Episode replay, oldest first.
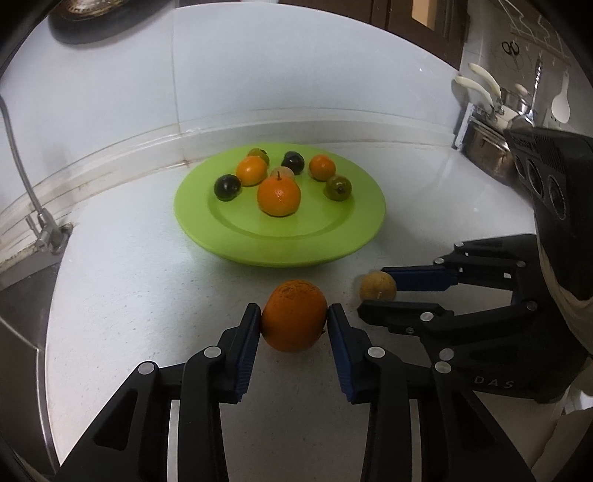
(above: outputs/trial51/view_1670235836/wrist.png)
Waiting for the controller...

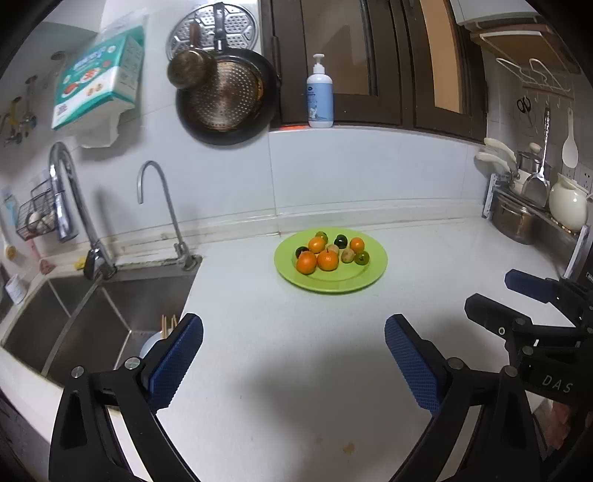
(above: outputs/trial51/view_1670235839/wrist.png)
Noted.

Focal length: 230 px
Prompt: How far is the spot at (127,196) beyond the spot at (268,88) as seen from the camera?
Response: I'd say 0.107 metres.

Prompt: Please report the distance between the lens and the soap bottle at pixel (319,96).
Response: 0.418 metres from the camera.

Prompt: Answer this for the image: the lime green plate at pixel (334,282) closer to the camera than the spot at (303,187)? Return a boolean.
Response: True

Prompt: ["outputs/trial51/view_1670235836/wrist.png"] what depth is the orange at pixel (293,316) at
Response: Depth: 0.108 metres.

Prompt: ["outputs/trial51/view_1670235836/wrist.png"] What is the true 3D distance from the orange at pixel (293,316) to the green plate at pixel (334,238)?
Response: I get 0.097 metres.

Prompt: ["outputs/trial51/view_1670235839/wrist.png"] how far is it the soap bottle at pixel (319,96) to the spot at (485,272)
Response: Looks like 0.533 metres.

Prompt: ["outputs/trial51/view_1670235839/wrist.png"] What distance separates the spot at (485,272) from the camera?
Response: 0.365 metres, roughly.

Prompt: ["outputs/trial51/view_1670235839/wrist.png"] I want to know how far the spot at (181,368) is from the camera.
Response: Depth: 0.080 metres.

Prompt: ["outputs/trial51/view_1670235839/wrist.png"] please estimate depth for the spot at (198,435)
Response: Approximately 0.175 metres.

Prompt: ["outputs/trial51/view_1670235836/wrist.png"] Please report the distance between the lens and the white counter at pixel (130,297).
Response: About 0.147 metres.

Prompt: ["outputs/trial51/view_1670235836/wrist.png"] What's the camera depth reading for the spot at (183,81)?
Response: Roughly 0.216 metres.

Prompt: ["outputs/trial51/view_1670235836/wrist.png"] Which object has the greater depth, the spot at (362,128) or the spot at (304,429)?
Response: Looks like the spot at (362,128).

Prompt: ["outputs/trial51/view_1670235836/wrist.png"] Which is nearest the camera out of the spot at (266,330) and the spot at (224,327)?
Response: Looks like the spot at (266,330).

